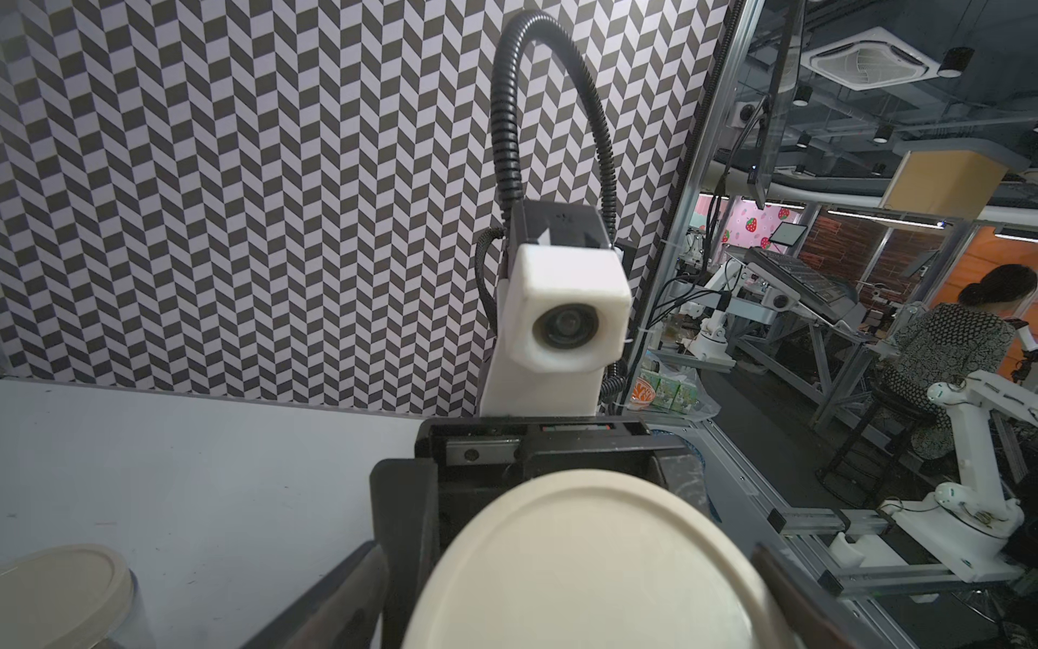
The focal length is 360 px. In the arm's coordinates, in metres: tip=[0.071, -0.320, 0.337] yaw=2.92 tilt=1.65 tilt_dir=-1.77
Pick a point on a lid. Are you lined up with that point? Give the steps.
Lid: at (589, 560)
Going straight down, the gripper lands at: (543, 547)
Offset right in the image ≈ 0.008 m
Offset up in the image ≈ -0.010 m
Image right, in the arm's axes = (cos(yaw), sin(yaw)) = (cos(2.92), sin(2.92)) = (-0.976, 0.220)
Image up, in the arm's axes = (-sin(yaw), cos(yaw)) = (-0.220, -0.976)
Move = offset right × image right + offset up × image up = 0.008 × (-0.976, 0.220) + (-0.010) × (-0.220, -0.976) = (-0.006, 0.012) m
Target = tip + move = (0.071, -0.320) + (-0.006, 0.012) = (0.065, -0.308) m
Distance to move = √((-0.006)² + 0.012²) = 0.013 m
Lined up (within 0.02 m)? 0.013 < 0.02, so yes
